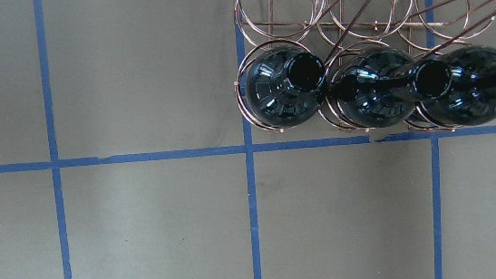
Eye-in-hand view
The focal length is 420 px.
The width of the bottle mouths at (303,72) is 2.6 cm.
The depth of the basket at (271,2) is 51.1 cm.
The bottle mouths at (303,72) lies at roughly 32.8 cm from the camera.
